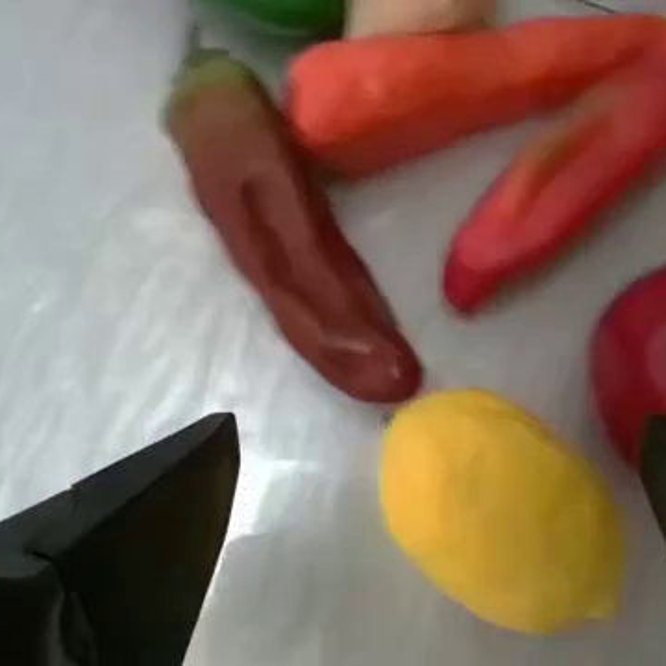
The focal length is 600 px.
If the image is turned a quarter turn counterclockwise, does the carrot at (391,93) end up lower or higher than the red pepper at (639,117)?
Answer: lower
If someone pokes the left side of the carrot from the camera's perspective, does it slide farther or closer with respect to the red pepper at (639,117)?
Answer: closer
